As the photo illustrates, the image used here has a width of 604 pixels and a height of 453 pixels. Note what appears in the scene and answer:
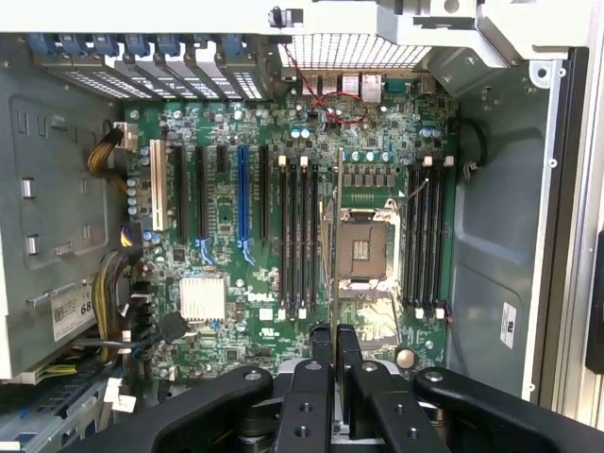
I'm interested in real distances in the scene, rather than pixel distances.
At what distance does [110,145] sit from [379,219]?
0.247 meters

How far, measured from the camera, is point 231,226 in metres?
0.369

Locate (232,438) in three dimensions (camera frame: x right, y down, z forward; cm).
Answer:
(-1.8, 5.5, 9.7)

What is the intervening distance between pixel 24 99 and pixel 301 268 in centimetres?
25.6

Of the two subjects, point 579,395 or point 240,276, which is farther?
point 240,276

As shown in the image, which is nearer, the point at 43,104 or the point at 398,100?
the point at 43,104

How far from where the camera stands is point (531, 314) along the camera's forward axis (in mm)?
223

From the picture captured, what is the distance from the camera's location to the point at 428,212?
1.192 feet

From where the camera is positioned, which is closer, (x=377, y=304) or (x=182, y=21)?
(x=182, y=21)

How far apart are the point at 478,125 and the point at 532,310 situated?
0.536 feet

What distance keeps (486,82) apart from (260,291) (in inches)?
10.49

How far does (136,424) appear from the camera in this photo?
0.080 metres

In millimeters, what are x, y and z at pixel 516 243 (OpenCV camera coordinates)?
(150, 9, 257)

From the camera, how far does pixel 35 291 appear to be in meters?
0.254

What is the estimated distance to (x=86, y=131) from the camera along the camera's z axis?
30.9cm

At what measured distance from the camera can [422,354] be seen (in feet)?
1.256

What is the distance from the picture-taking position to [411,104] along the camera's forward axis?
35.3cm

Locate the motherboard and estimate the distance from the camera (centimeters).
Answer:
[227, 237], 37.1 centimeters
